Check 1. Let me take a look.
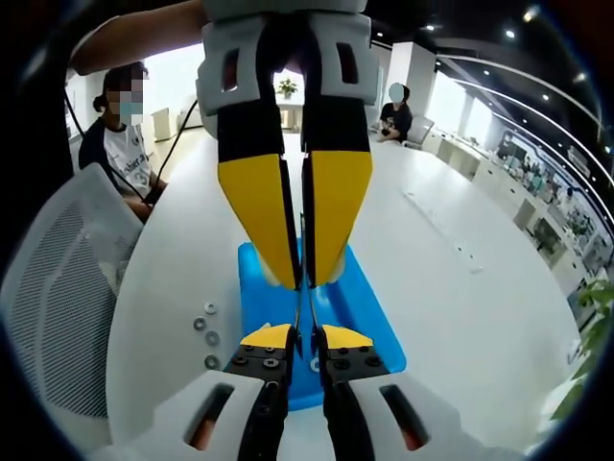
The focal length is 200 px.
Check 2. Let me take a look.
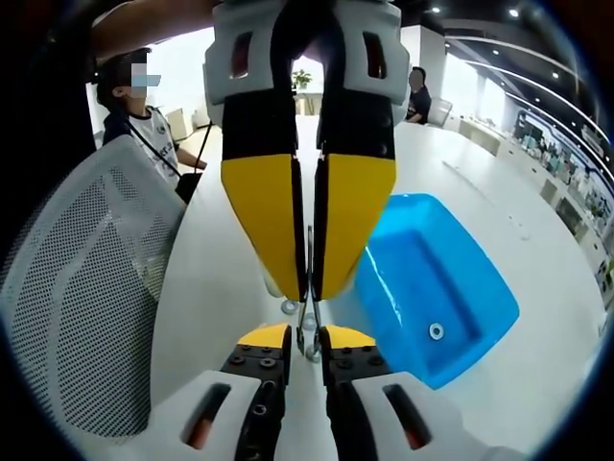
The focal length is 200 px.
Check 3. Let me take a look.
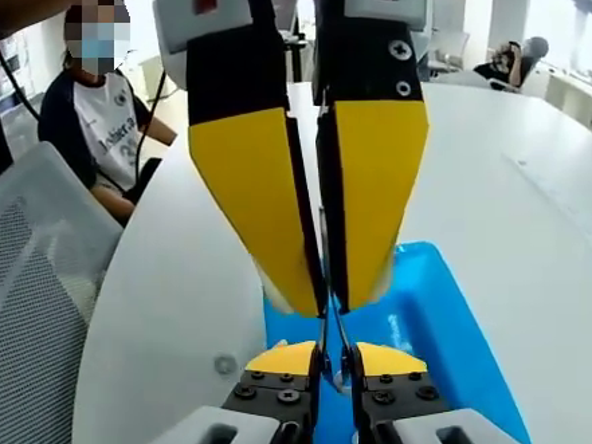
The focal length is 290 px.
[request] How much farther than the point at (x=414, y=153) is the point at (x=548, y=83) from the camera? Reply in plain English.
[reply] The point at (x=548, y=83) sits deeper in the scene than the point at (x=414, y=153), by 5.4 feet.
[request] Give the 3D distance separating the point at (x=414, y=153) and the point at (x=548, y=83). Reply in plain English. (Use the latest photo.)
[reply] Between the point at (x=414, y=153) and the point at (x=548, y=83), the distance is 10.6 feet.
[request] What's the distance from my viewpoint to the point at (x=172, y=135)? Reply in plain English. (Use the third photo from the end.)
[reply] In camera coordinates, the point at (x=172, y=135) has a depth of 10.3 feet.
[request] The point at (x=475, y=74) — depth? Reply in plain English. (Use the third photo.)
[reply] The point at (x=475, y=74) has a depth from the camera of 5.5 feet.
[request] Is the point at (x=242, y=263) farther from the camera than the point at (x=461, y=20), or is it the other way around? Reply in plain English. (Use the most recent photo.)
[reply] Of the point at (x=242, y=263) and the point at (x=461, y=20), the one with the larger depth is the point at (x=461, y=20).
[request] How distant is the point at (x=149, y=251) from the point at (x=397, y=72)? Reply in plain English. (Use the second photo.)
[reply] The direct distance between the point at (x=397, y=72) and the point at (x=149, y=251) works out to 0.9 feet.
